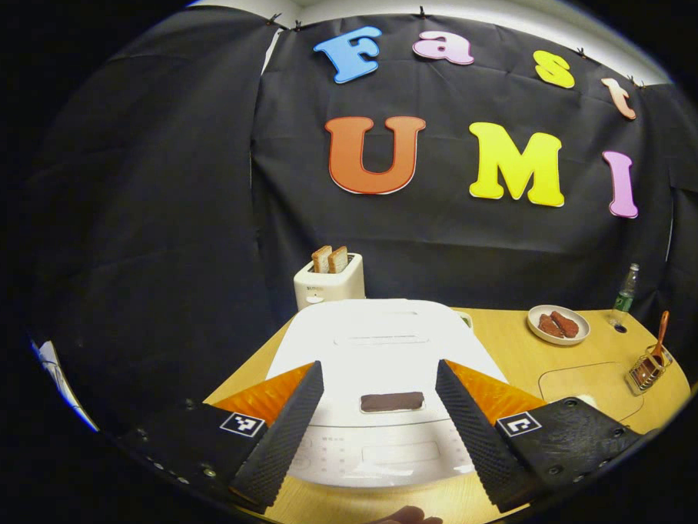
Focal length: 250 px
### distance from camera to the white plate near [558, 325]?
440 millimetres or so.

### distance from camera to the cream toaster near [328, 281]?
487 millimetres or so.

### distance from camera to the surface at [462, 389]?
102 millimetres or so.

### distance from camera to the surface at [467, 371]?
122 millimetres or so.

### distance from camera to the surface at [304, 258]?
815 millimetres or so.

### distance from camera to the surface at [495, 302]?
684 millimetres or so.

